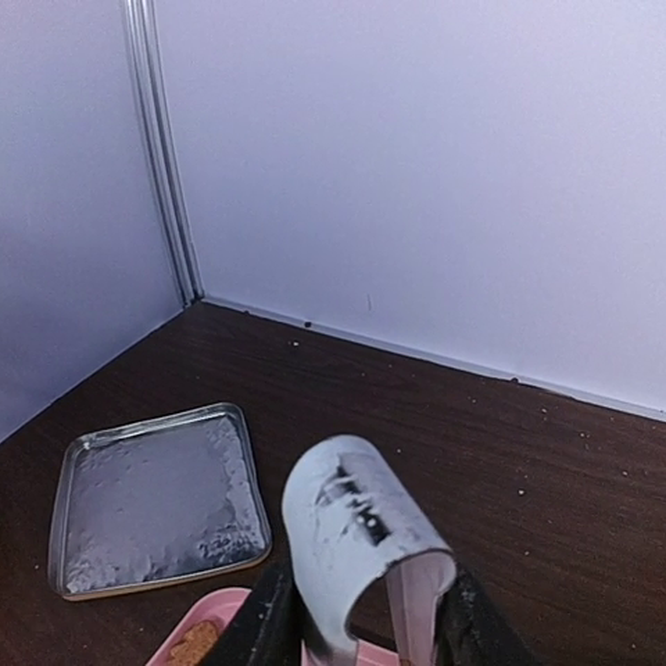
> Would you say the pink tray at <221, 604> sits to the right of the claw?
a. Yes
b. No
b.
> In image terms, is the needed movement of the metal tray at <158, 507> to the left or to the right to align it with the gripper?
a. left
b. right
b.
